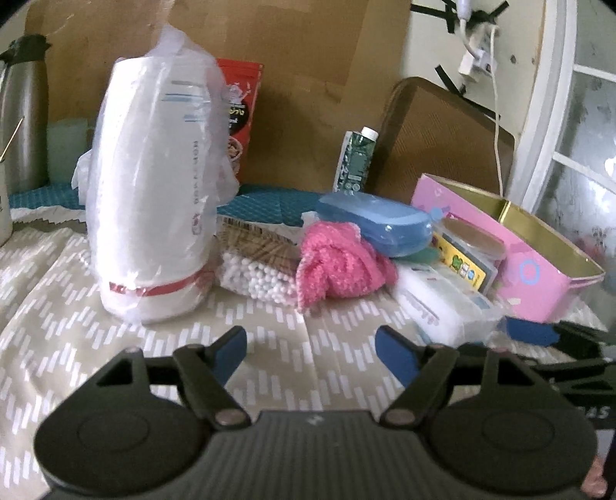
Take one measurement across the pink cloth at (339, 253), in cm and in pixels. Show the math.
Actual span ≈ 5.4 cm
Edges: (332, 222), (349, 297)
Span in pixels = sqrt((349 - 332)^2 + (297 - 222)^2) = 77 px
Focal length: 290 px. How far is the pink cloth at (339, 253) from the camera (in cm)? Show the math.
Distance from the camera = focal length * actual span / span in pixels = 290 * 5.4 / 77 = 20.3 cm
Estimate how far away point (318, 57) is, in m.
0.381
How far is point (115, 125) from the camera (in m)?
0.103
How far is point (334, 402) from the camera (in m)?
0.140
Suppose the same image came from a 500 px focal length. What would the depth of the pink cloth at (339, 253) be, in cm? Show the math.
Distance from the camera = focal length * actual span / span in pixels = 500 * 5.4 / 77 = 35.1 cm
